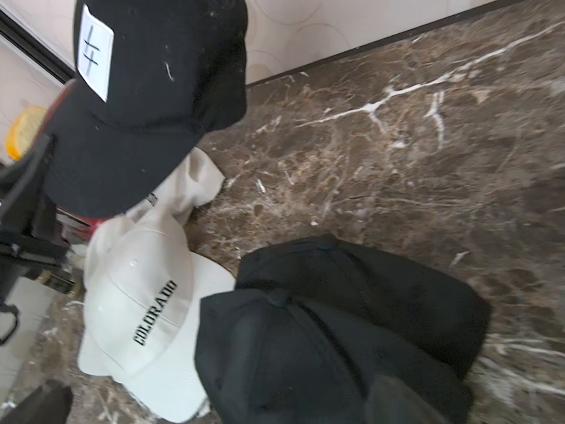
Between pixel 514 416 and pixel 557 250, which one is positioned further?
pixel 557 250

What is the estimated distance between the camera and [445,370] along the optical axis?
0.21m

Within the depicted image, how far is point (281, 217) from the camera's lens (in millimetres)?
406

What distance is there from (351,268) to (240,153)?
0.981ft

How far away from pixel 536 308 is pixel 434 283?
0.266 feet

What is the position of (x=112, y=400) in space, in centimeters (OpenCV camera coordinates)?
(-23.3, 24.2, 40.4)

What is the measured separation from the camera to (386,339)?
20.5 centimetres

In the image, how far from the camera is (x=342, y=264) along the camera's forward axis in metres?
0.26

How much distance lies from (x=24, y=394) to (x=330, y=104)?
2.282 feet

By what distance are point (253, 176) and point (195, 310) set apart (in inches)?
7.49

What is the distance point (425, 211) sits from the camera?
1.080ft

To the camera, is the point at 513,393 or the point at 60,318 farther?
the point at 60,318

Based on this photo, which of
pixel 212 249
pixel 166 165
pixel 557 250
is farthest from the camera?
pixel 212 249

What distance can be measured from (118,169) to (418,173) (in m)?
0.28

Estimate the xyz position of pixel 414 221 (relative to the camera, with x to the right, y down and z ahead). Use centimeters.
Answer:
(11.8, 0.8, 33.0)

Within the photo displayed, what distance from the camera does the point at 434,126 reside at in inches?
14.32

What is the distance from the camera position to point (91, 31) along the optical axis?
21.8cm

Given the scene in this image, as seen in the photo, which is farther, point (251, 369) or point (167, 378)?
point (167, 378)

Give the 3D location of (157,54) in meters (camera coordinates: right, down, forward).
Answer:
(-0.086, -0.101, 0.208)

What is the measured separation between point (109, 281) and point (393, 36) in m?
0.47

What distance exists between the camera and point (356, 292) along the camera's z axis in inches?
9.51

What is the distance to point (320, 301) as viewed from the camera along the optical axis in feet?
0.77

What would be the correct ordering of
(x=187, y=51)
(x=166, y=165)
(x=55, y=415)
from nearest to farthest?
(x=55, y=415) → (x=187, y=51) → (x=166, y=165)
